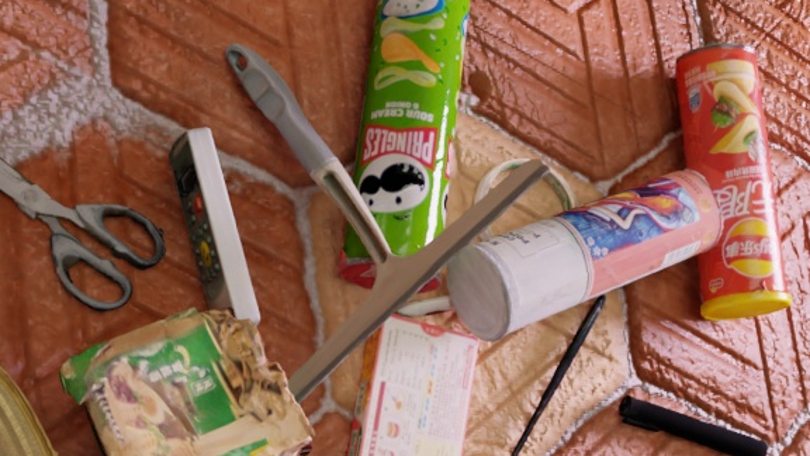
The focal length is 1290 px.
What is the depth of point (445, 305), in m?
0.952
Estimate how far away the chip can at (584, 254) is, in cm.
95.0
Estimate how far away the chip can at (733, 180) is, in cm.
104.3
